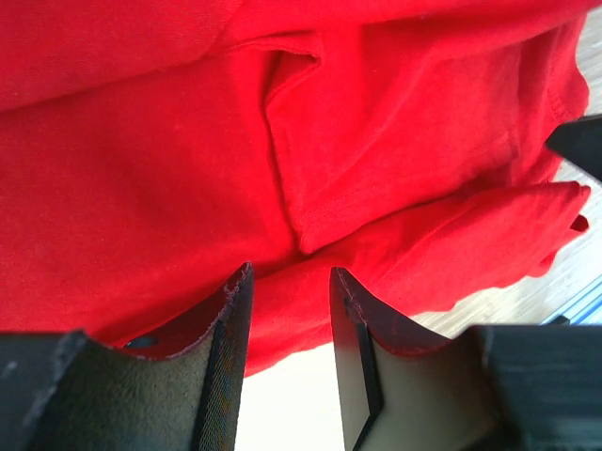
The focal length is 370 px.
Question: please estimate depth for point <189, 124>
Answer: 0.134 m

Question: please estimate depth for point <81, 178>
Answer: 0.124 m

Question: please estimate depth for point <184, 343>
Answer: 0.074 m

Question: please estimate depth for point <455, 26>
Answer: 0.146 m

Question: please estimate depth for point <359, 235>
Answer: 0.190 m

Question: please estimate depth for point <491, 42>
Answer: 0.151 m

